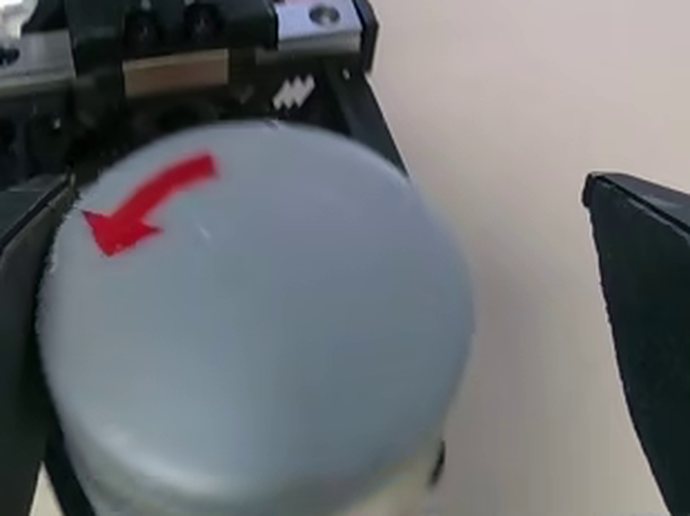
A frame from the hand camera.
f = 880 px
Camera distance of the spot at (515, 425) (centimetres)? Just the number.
26.8
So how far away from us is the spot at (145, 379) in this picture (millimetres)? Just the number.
96
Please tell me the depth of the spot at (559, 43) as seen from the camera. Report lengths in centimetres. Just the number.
37.2
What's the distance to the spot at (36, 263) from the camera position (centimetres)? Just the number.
10.4
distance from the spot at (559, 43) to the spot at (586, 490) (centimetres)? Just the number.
19.4
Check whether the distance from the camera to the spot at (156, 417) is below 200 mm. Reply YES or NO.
YES
